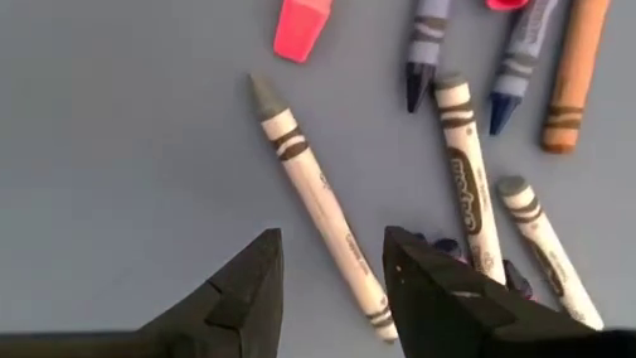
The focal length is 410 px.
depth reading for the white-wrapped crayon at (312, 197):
109 millimeters
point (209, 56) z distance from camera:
100 millimeters
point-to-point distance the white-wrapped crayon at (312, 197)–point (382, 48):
44 millimeters
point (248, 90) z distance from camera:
104 millimeters
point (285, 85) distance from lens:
107 millimeters
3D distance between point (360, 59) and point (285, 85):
21 millimeters
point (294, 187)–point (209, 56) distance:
41 millimeters
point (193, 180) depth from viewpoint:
106 millimeters
